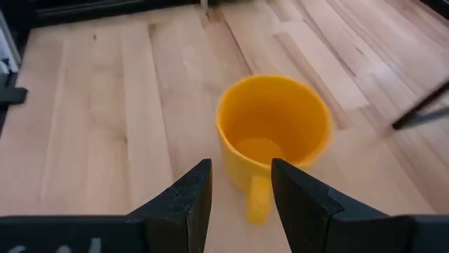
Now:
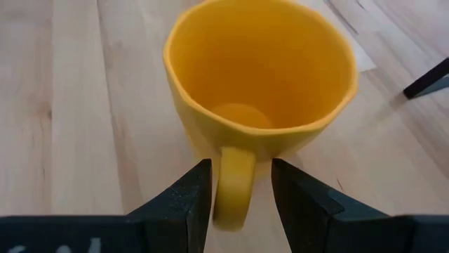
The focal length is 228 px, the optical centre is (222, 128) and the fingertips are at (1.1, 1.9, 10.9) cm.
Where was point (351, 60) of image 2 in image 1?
[327, 116]
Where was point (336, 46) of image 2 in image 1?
[317, 105]
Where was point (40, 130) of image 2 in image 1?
[120, 151]
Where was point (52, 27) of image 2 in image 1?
[124, 78]
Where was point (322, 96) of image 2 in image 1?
[311, 135]
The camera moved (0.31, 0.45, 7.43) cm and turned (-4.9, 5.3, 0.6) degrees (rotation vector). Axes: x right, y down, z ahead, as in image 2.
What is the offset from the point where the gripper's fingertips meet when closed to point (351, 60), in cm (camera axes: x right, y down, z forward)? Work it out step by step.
Match in image 1: (327, 116)
Lens distortion: small
Corrected for the turn = (327, 116) rotated by (4.9, -5.3, -0.6) degrees = (303, 96)
Shift in x = 303 - 351 = -48 px
Pixels from centre = 303 - 222 = 81 px
Depth = (focal length * move right - pixels from centre * move ahead) / shift = (228 * 0.31 - 81 * 7.43) / (-48) = (70.68 - 601.83) / (-48) = -531.15 / (-48) = 11.1 cm
Right of the camera = (x - centre x) * depth / focal length = (351 - 222) * 11.1 / 228 = 6.3 cm
Down from the camera = (y - centre y) * depth / focal length = (60 - 128) * 11.1 / 228 = -3.3 cm
From the fingertips = (right, down, depth) - fingertips = (6.3, -3.3, 11.1) - (1.1, 1.9, 10.9) = (5.2, -5.2, 0.2) cm
Between the fingers? no
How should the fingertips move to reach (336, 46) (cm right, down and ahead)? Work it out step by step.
Match in image 1: (317, 105)
Lens distortion: small
Corrected for the turn = (317, 105) rotated by (4.9, -5.3, -0.6) degrees = (294, 85)
Shift in x = 294 - 336 = -42 px
Pixels from centre = 294 - 222 = 72 px
Depth = (focal length * move right - pixels from centre * move ahead) / shift = (228 * 0.31 - 72 * 7.43) / (-42) = (70.68 - 534.96) / (-42) = -464.28 / (-42) = 11.1 cm
Right of the camera = (x - centre x) * depth / focal length = (336 - 222) * 11.1 / 228 = 5.5 cm
Down from the camera = (y - centre y) * depth / focal length = (46 - 128) * 11.1 / 228 = -4.0 cm
From the fingertips = (right, down, depth) - fingertips = (5.5, -4.0, 11.1) - (1.1, 1.9, 10.9) = (4.4, -5.9, 0.2) cm
Between the fingers? no
